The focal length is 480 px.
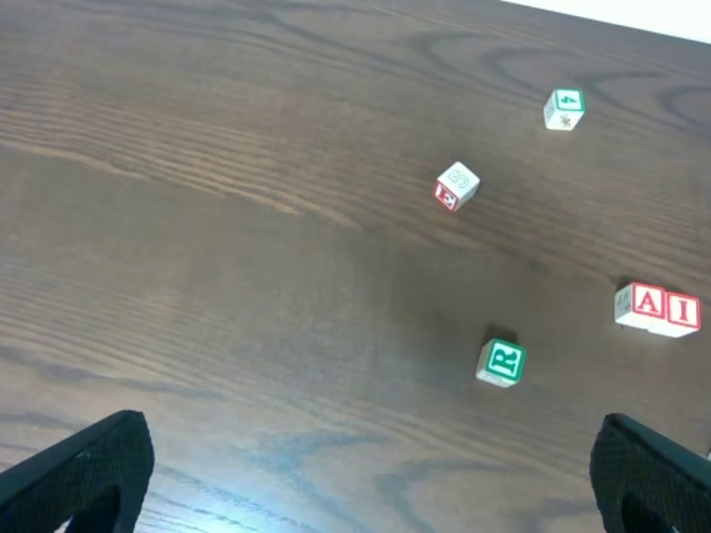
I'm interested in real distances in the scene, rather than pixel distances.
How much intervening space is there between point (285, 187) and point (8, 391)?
0.981ft

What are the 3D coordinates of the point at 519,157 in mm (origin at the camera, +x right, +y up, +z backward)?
(172, 114, -499)

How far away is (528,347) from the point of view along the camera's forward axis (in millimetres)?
426

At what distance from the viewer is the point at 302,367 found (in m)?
0.42

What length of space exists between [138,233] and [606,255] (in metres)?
0.45

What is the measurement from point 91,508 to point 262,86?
512 mm

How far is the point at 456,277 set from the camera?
0.45 metres

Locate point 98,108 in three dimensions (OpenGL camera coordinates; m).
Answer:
(-0.274, 0.169, -0.518)

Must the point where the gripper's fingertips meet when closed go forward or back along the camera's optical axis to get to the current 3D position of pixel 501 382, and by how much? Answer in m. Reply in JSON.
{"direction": "forward", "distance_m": 0.305}

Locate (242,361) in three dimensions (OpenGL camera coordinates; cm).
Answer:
(-9.8, -8.3, -42.0)

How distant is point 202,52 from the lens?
548 mm

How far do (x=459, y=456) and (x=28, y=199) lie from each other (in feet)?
1.55

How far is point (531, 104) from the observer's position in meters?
0.53

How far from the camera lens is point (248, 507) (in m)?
0.38

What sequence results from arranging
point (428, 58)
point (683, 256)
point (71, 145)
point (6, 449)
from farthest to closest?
point (428, 58), point (71, 145), point (683, 256), point (6, 449)

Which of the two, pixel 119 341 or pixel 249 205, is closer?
pixel 119 341

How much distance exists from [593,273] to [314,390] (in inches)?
11.13

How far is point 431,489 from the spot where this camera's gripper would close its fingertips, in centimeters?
32.8

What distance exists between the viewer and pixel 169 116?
0.52 m

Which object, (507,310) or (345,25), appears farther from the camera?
(345,25)

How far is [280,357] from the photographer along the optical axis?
421 mm

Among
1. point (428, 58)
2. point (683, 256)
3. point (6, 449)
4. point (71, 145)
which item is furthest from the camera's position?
point (428, 58)

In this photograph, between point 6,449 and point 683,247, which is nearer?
point 6,449

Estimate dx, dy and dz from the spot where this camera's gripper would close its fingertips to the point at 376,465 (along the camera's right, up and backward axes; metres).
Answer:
(0.016, -0.128, -0.294)

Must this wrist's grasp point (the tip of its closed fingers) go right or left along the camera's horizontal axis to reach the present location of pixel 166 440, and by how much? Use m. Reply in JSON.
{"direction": "left", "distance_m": 0.156}

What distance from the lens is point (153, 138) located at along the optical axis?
50.5 centimetres

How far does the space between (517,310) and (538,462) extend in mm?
131
